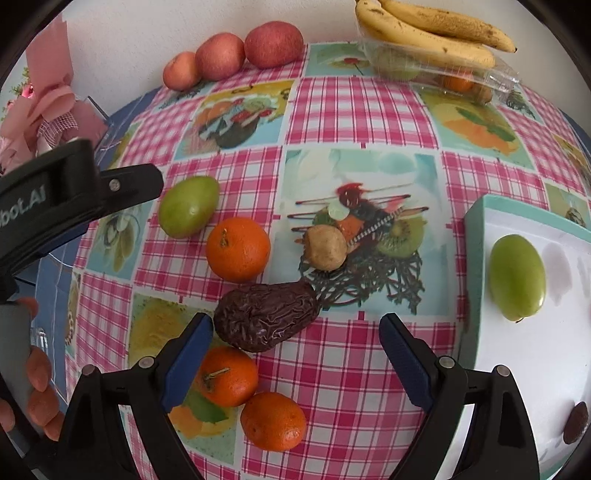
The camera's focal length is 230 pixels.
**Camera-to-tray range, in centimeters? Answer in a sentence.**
In camera coordinates, the tray has a depth of 9.6 cm.

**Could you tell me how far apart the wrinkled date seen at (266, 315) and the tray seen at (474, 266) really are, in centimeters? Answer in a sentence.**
The 3D distance between the wrinkled date and the tray comes to 11.6 cm.

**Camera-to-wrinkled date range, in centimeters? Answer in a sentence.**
Seen from the camera, the wrinkled date lies at a depth of 10.6 cm.

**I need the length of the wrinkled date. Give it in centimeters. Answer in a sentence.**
In the real world, the longest dimension of the wrinkled date is about 5.4 cm.

